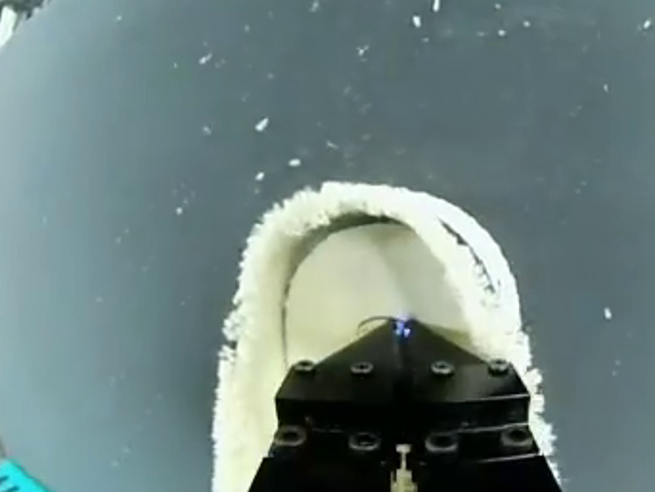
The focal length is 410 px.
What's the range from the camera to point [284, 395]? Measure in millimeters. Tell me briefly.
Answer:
Point [284, 395] is at a depth of 82 millimeters.
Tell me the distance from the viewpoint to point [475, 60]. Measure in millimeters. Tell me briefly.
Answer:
Looking through the camera, point [475, 60] is about 114 millimeters away.
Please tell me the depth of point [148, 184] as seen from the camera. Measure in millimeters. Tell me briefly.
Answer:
Point [148, 184] sits 169 millimeters from the camera.
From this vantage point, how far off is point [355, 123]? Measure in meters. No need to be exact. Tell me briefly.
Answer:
The estimated depth of point [355, 123] from the camera is 0.13 meters.
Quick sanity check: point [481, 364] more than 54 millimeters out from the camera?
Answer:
yep
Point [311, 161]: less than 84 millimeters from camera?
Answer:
nope
